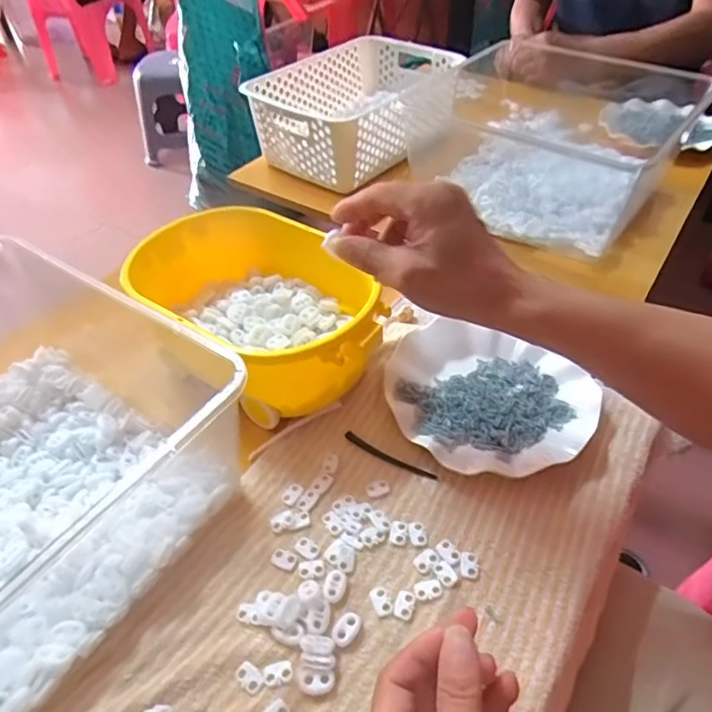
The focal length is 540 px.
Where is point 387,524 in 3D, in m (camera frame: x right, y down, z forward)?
(0.024, 0.128, 0.412)

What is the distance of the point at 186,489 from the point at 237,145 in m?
1.228

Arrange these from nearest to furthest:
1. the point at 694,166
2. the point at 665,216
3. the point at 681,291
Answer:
1. the point at 665,216
2. the point at 694,166
3. the point at 681,291

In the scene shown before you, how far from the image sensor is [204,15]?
48.16 inches

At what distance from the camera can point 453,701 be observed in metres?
0.262

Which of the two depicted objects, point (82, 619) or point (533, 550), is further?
point (533, 550)

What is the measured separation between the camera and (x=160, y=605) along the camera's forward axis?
0.380 m

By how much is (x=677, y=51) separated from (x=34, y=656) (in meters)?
1.309

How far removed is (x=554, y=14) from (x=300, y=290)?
42.57 inches

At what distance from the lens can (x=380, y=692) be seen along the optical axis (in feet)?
0.939

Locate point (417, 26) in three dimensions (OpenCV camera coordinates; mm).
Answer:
(253, -1351, 2222)

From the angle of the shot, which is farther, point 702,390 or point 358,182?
point 358,182

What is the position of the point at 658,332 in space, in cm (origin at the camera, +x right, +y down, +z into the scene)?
(18.7, -1.5, 33.4)

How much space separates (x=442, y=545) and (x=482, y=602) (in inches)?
1.85

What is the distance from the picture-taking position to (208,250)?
0.559 metres

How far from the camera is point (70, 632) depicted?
347 mm

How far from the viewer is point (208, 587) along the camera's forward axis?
387 millimetres

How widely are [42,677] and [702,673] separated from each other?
452 millimetres

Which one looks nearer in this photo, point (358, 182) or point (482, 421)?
point (482, 421)

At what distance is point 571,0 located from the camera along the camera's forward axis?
1137 mm

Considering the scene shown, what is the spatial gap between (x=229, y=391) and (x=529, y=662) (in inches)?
10.10

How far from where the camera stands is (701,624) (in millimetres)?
422

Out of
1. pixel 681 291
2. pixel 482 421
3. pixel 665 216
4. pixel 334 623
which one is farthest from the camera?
pixel 681 291
